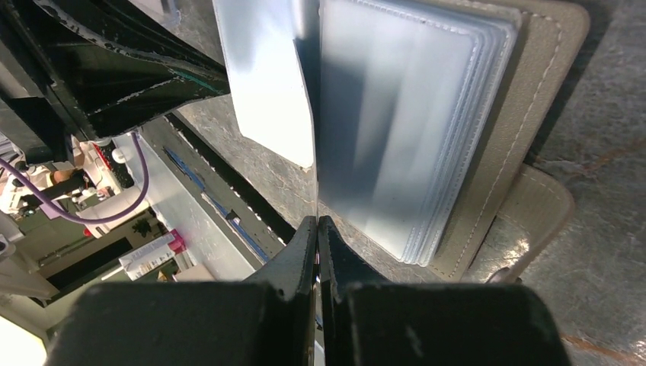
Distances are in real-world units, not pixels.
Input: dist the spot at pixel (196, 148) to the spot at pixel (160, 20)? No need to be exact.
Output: 13 cm.
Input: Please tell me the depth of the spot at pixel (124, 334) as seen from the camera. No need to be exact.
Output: 3 cm.
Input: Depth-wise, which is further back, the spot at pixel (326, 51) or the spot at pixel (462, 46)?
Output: The spot at pixel (326, 51).
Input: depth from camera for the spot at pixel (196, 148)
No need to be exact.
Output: 34 cm.
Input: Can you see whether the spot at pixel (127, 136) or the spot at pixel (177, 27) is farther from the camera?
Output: The spot at pixel (127, 136).
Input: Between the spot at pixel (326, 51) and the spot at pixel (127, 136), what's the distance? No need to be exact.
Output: 66 cm.
